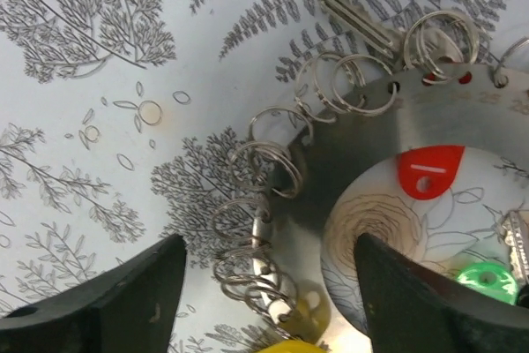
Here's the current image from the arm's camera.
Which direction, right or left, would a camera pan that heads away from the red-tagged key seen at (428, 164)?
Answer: left
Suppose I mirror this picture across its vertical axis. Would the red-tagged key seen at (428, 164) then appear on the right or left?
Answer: left
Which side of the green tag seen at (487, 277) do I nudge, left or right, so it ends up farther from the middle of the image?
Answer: left
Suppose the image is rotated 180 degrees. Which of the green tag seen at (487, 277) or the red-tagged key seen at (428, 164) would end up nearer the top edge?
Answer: the green tag
